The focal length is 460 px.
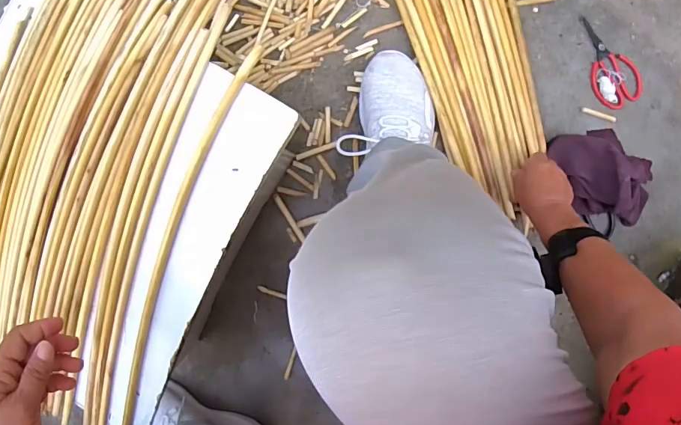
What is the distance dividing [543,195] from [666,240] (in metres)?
0.34

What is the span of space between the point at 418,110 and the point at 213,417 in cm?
52.6

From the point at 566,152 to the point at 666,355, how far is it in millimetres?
455

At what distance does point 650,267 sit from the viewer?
0.64 meters

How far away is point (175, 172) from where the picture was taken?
0.42 metres

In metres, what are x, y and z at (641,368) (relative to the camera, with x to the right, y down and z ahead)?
(0.181, 0.093, 0.224)

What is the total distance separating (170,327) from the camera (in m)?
0.44

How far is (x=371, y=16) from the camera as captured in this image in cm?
63.1

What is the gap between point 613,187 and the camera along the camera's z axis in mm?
567

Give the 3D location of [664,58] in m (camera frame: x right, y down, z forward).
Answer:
(0.522, -0.286, 0.605)

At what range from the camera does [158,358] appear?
0.44 m

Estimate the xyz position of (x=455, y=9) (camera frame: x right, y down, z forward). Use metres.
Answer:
(0.146, -0.290, 0.591)

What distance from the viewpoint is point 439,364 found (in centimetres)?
17.0

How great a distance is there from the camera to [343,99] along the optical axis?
63.6 cm

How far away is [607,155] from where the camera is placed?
57.3 cm
